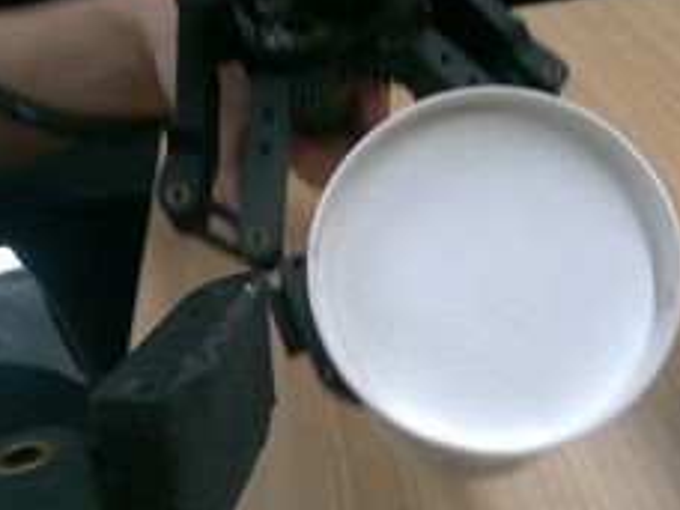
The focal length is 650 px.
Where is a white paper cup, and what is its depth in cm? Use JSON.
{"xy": [496, 252], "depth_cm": 10.3}
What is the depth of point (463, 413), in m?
0.097
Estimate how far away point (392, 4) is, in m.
0.181
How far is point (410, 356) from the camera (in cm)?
10.2
